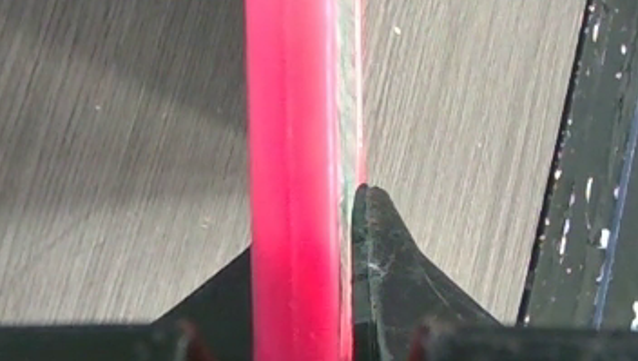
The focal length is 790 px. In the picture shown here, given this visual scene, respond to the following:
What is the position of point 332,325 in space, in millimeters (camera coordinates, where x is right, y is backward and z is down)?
(1, -64, 12)

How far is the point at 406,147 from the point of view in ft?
1.219

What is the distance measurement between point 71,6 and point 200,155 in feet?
0.244

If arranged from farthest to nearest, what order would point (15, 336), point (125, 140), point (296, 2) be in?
point (125, 140)
point (296, 2)
point (15, 336)

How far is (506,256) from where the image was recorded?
1.367 ft

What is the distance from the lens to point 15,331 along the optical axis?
1.42 inches

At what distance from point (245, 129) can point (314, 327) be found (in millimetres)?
261

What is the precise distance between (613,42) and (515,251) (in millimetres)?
144

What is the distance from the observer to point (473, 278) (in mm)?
404

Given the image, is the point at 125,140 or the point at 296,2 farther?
the point at 125,140

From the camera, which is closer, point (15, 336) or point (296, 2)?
point (15, 336)

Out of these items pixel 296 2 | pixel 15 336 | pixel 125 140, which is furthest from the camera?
pixel 125 140

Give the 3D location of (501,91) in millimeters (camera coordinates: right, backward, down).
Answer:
(96, -406, -47)

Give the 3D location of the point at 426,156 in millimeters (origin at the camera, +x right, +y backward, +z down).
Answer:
(53, -379, -12)

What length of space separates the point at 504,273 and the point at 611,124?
0.120m

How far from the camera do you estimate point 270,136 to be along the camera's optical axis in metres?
0.064

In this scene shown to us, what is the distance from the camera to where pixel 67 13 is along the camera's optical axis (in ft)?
0.906

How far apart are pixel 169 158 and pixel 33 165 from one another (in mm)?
51

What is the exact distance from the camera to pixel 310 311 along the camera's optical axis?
6.4 centimetres

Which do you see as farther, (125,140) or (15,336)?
(125,140)

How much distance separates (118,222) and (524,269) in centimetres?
23.0

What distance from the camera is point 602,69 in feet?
1.487

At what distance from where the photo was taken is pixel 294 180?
0.208 ft
